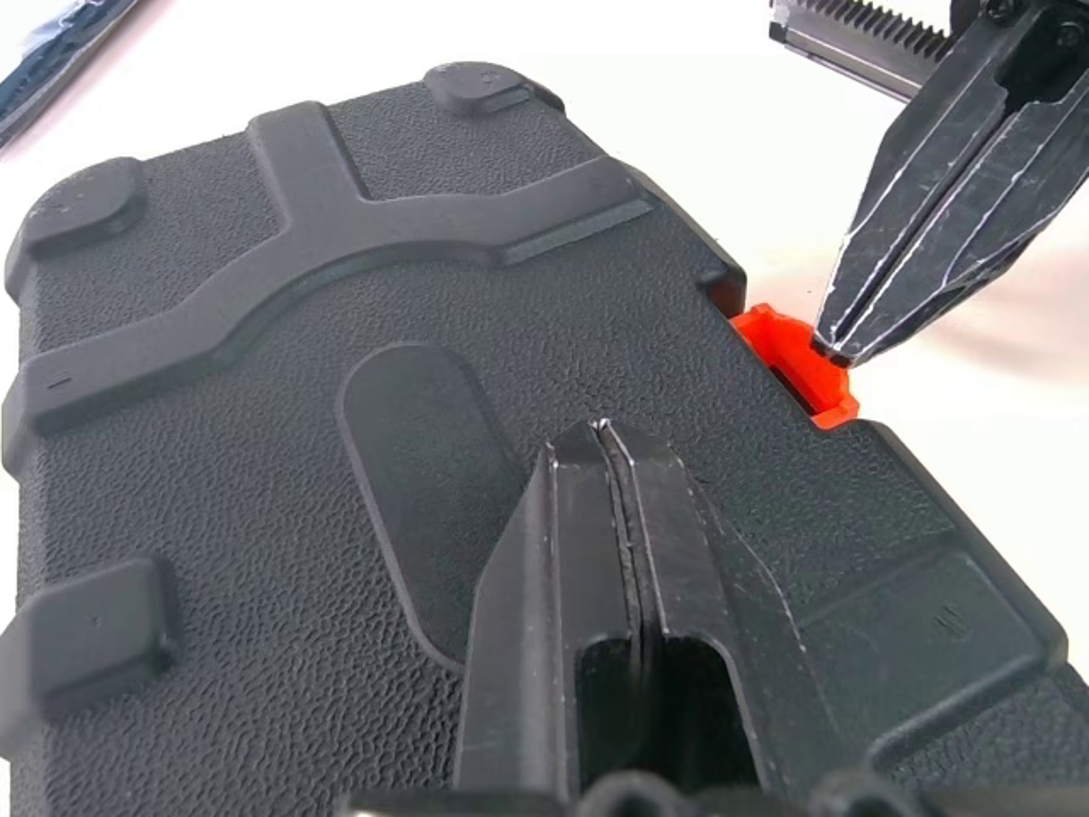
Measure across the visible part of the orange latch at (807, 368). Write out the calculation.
Actual span ≈ 2.7 cm
Endpoints: (754, 305), (851, 420)
Span in the image = √((851 - 754)² + (420 - 305)²) = 150 px
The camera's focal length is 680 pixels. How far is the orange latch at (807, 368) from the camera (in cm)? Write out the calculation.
Depth = focal length · actual span / span in the image = 680 · 2.7 / 150 = 12.2 cm
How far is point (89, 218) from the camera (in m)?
0.143
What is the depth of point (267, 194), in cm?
15.1
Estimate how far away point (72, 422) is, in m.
0.115
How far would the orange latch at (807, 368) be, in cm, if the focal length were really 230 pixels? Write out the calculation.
Depth = focal length · actual span / span in the image = 230 · 2.7 / 150 = 4.1 cm
